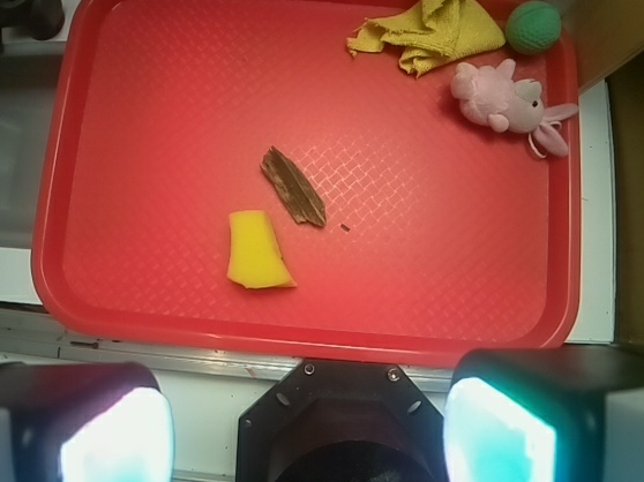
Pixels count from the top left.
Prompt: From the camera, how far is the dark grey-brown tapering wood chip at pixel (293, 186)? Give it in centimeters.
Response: 27.4 cm

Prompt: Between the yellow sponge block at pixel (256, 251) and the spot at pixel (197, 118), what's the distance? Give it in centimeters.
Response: 12.2 cm

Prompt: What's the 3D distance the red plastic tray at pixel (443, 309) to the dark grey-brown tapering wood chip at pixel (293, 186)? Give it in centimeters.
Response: 14.3 cm

